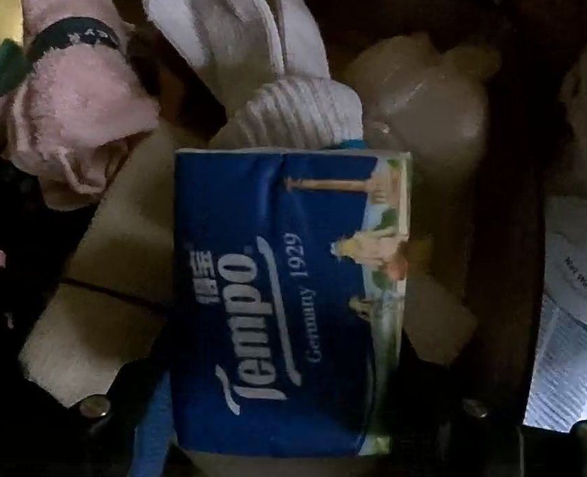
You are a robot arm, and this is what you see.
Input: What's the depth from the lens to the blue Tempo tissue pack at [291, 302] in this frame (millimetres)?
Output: 92 mm
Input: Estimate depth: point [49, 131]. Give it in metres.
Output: 0.115 m
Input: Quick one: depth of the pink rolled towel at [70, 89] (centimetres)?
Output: 12.0 cm
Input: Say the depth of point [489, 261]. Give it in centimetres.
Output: 13.8 cm
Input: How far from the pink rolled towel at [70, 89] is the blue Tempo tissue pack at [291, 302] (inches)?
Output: 4.0 in
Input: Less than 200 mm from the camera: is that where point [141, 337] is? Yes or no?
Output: Yes
